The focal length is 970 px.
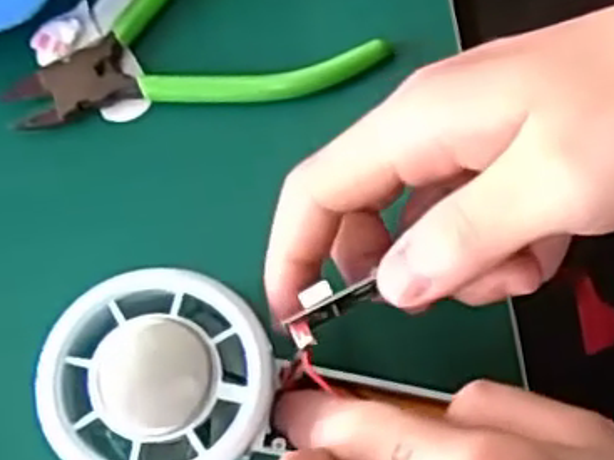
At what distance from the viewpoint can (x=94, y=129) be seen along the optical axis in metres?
0.343

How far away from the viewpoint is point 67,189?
33.8cm

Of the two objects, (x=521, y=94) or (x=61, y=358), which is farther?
(x=61, y=358)

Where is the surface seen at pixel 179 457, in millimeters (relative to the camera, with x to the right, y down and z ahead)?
(-32, 58, 258)

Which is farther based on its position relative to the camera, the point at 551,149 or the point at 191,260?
the point at 191,260

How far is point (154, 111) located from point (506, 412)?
0.164m

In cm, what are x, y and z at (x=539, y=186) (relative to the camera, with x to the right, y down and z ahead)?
(5.5, -1.0, 22.6)

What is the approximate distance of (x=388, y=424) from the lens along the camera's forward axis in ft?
0.805

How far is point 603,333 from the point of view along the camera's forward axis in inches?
13.80

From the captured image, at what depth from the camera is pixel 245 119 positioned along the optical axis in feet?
1.098

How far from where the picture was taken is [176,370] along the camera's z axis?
25.9 cm

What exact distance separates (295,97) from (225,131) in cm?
2.6

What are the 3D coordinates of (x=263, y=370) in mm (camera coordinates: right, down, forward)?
(-11, 37, 264)

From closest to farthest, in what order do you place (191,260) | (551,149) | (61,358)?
(551,149), (61,358), (191,260)

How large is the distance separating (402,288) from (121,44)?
0.153 metres

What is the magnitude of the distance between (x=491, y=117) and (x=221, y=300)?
8.9cm

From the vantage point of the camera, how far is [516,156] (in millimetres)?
230

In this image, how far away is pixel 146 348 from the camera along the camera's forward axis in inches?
10.28

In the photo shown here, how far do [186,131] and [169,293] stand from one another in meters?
0.084

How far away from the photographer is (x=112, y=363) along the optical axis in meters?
0.262

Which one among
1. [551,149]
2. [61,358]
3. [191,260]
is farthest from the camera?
[191,260]

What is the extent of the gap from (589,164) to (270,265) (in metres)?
0.089
